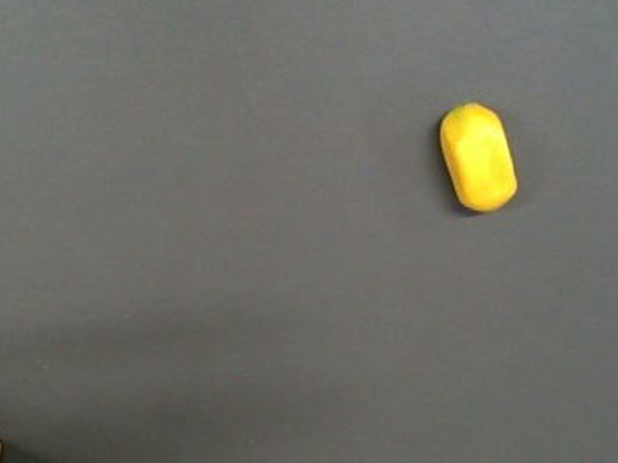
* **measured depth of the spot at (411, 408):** 58.1 cm
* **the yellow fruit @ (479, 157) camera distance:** 49.1 cm
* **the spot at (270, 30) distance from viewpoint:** 51.4 cm
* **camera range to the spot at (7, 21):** 50.9 cm
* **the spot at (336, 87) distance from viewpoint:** 52.3 cm
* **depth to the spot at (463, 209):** 54.4 cm
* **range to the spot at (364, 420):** 58.3 cm
